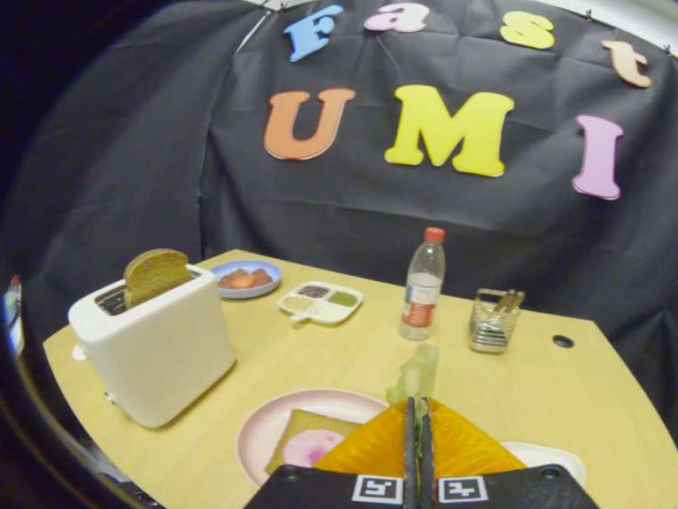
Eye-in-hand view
1. whether the surface at <349, 98> is farther from the viewer than the surface at <593, 259>
yes
2. What's the distance from my viewpoint to the surface at <532, 160>, in cm?
63.7 centimetres
3. Give me the range from the camera to the surface at <561, 136>. In cm, please.
57.4 centimetres
4. Estimate the camera's range to the surface at <515, 376>. In cm, please.
37.3 centimetres
